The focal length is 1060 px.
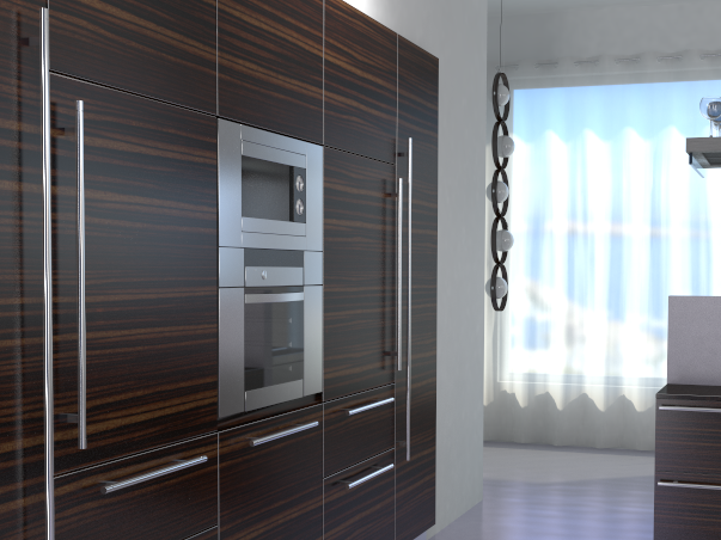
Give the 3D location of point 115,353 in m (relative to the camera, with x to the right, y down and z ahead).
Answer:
(-0.66, 0.23, 2.91)

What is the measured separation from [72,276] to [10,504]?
584 mm

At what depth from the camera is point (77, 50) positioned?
2777mm

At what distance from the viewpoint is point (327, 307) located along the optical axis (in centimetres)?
418

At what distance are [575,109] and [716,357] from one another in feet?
12.0

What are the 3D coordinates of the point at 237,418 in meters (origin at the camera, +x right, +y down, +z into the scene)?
(-0.41, 0.50, 3.57)

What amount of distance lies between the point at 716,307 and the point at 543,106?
3.68m

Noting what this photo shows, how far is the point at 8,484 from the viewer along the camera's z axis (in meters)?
2.53

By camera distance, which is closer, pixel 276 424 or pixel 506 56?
pixel 276 424

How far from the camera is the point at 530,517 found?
236 inches

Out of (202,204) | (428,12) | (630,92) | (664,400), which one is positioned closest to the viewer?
(202,204)

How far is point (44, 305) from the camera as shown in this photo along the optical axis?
2.59 m

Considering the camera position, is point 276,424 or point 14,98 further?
point 276,424

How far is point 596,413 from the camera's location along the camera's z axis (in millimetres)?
8300

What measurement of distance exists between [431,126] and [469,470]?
6.94 feet

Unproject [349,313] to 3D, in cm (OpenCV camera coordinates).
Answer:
(-4, 18, 439)

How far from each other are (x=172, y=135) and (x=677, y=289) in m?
5.77

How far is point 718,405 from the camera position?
4715mm

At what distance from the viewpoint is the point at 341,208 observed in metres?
4.31

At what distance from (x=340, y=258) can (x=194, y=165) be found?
3.71 feet

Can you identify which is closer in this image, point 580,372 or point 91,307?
point 91,307

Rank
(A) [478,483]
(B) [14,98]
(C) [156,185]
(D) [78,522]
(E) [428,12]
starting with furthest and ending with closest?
(A) [478,483]
(E) [428,12]
(C) [156,185]
(D) [78,522]
(B) [14,98]

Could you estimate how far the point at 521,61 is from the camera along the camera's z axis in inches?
336
